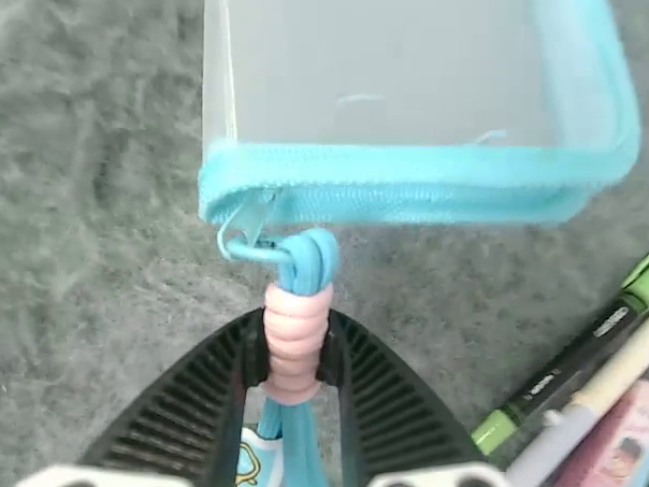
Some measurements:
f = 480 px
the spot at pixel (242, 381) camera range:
10.9 centimeters.
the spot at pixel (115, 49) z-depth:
18.9 centimeters.
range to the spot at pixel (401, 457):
8.3 centimeters.
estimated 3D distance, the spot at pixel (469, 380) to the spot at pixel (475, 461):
12.8 centimeters.
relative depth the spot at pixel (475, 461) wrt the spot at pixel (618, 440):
-11.0 centimeters.
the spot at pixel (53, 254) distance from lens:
18.6 centimeters.
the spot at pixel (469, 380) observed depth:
20.2 centimeters.
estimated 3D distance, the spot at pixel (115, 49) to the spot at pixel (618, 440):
24.9 centimeters.
